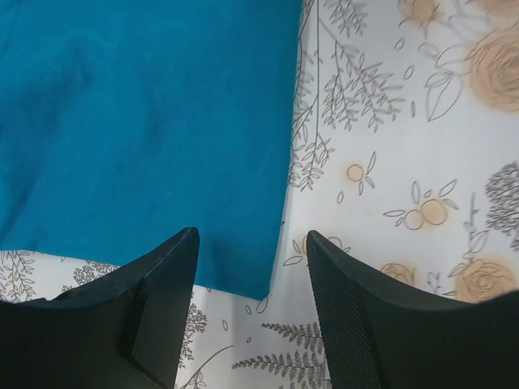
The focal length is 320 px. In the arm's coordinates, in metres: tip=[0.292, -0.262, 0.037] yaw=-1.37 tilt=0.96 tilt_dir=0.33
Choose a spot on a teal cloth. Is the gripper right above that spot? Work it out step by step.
Teal cloth: pixel (147, 109)
Going straight down, the gripper lands at: (254, 234)
Gap right in the image ≈ -0.058 m
Gap up in the image ≈ 0.066 m
Image right, in the arm's axes = (cos(yaw), sin(yaw)) = (cos(-1.37), sin(-1.37)) = (0.199, -0.980)
Image up, in the arm's axes = (-sin(yaw), cos(yaw)) = (0.980, 0.199)
Move = gap right × image right + gap up × image up = -0.058 × (0.199, -0.980) + 0.066 × (0.980, 0.199) = (0.053, 0.070) m
Target = tip + move = (0.292, -0.262) + (0.053, 0.070) = (0.345, -0.192) m
Distance to move = √(0.053² + 0.070²) = 0.088 m
Lined up (within 0.02 m)? 0.088 ≥ 0.02, so no
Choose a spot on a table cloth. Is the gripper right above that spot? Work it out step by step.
Table cloth: pixel (404, 172)
Going straight down, the gripper lands at: (254, 234)
Gap right in the image ≈ 0.074 m
Gap up in the image ≈ 0.032 m
Image right, in the arm's axes = (cos(yaw), sin(yaw)) = (cos(-1.37), sin(-1.37)) = (0.199, -0.980)
Image up, in the arm's axes = (-sin(yaw), cos(yaw)) = (0.980, 0.199)
Move = gap right × image right + gap up × image up = 0.074 × (0.199, -0.980) + 0.032 × (0.980, 0.199) = (0.046, -0.066) m
Target = tip + move = (0.292, -0.262) + (0.046, -0.066) = (0.338, -0.328) m
Distance to move = √(0.046² + (-0.066)²) = 0.080 m
Lined up (within 0.02 m)? 0.080 ≥ 0.02, so no
